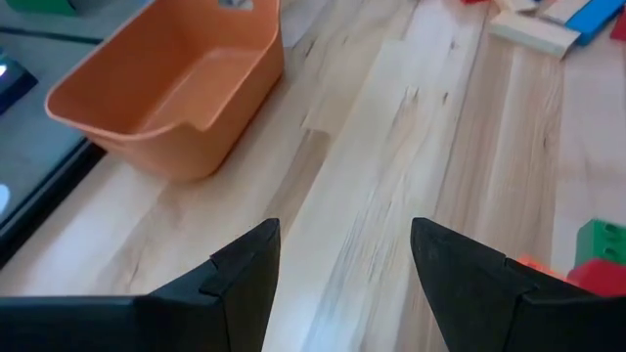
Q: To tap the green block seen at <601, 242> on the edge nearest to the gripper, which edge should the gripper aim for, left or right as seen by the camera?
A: left
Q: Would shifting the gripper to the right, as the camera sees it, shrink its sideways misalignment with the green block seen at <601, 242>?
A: yes
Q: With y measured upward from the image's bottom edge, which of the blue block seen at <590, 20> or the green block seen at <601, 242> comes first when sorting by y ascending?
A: the green block
